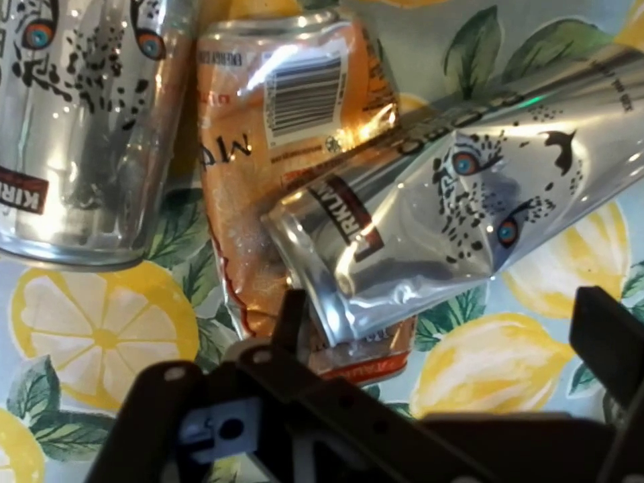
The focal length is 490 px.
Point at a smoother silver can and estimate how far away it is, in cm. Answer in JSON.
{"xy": [442, 203], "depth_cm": 16.0}
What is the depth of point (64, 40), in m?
0.142
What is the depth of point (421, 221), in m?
0.159
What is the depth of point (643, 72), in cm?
16.8
